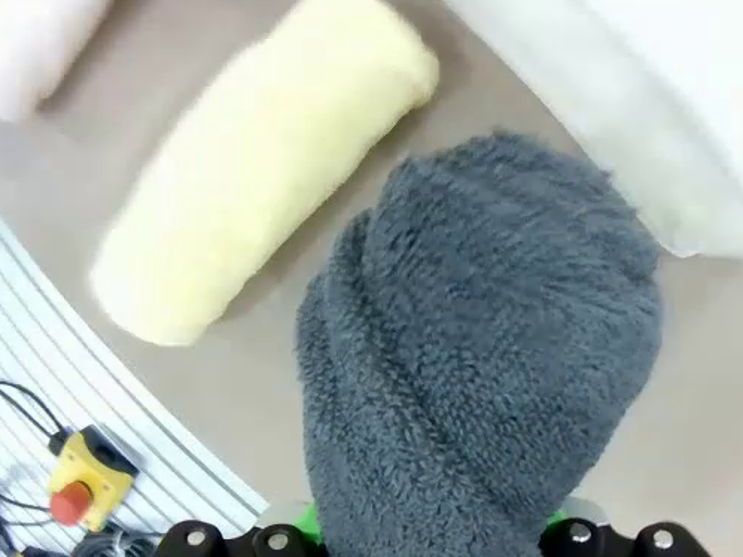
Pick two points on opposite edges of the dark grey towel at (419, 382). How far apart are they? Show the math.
Real span ≈ 6.3 cm
Opposite edges: (298, 323), (590, 466)
Span in pixels = √((590 - 298)² + (466 - 323)²) = 325 px
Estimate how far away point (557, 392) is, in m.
0.09
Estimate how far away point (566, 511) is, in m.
0.11
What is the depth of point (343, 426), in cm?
9.6
